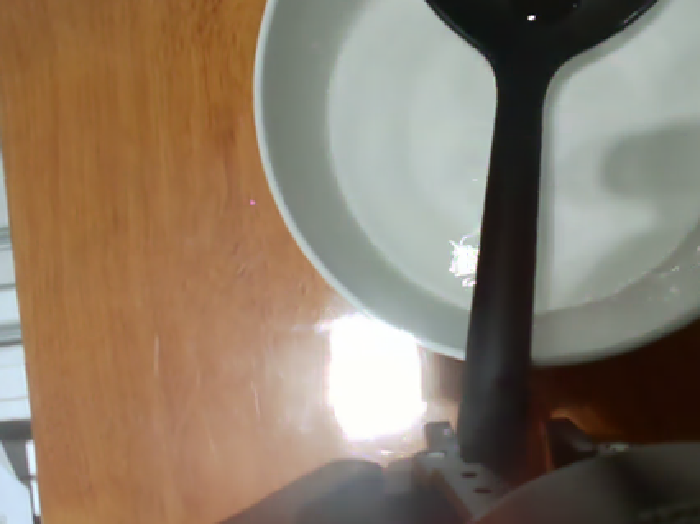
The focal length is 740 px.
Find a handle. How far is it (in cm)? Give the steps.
Pixel: (495, 403)
Edges: (478, 266), (534, 270)
Apparent size = sqrt((534 - 478)**2 + (270 - 266)**2) = 56 px
Real size ~ 1.7 cm
Distance = focal length * real size / apparent size = 740 * 1.7 / 56 = 22.5 cm
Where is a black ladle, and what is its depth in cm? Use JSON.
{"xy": [534, 15], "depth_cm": 26.4}
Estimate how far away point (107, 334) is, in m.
0.340
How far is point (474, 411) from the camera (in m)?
0.215
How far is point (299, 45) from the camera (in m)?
0.266
